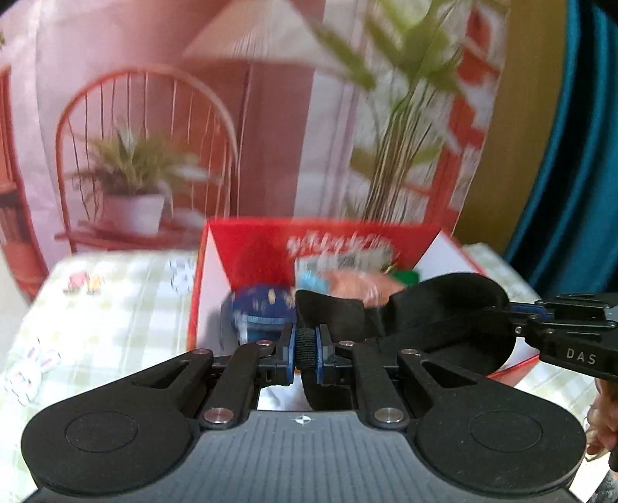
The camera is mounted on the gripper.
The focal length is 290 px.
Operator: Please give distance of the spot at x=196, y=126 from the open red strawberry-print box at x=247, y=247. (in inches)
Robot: 11.0 inches
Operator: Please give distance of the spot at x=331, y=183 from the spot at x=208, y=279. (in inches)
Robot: 14.3 inches
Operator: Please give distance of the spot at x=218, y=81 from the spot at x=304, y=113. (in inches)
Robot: 6.4 inches
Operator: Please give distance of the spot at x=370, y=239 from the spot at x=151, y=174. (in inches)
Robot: 16.5 inches
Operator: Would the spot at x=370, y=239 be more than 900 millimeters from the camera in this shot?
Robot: no
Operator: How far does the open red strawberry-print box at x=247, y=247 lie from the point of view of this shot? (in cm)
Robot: 33.2 centimeters
